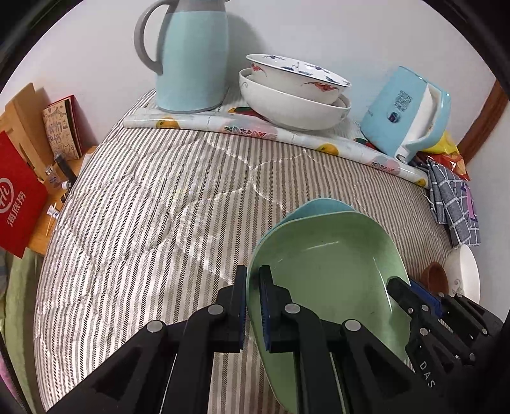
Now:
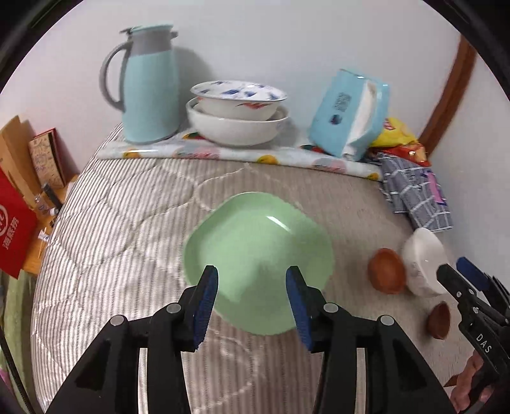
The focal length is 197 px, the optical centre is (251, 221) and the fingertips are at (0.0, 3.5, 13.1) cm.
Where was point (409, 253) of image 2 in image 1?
[451, 269]
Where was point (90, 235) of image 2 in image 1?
[110, 220]
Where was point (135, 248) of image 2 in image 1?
[174, 242]
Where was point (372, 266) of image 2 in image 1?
[422, 279]
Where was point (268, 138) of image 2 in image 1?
[329, 125]
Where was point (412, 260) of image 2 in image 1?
[455, 277]
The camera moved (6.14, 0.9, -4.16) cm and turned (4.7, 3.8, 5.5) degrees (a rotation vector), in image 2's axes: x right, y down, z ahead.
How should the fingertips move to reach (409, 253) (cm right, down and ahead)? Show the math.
In image 1: (451, 269)
Lens distortion: too large to triangulate
Depth ≈ 22.2 cm
Right of the camera ≈ 23.7 cm
Down from the camera ≈ 4.9 cm
From the fingertips = (right, down, depth) − fingertips = (23.7, 4.9, 22.2) − (0.0, 3.5, 13.1) = (23.7, 1.4, 9.1) cm
Would closing now pinch that exact spot? no
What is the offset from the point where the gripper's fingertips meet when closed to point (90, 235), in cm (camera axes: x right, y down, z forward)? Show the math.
In image 1: (110, 220)
Lens distortion: too large to triangulate
Depth ≈ 20.6 cm
Right of the camera ≈ -22.7 cm
Down from the camera ≈ 2.0 cm
From the fingertips = (right, down, depth) − fingertips = (-22.7, 2.0, 20.6) − (0.0, 3.5, 13.1) = (-22.7, -1.5, 7.5) cm
Would closing now pinch that exact spot? no
